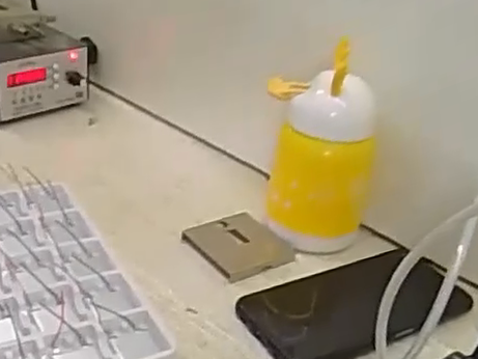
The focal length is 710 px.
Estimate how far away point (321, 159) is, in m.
0.52
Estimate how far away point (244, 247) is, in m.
0.56
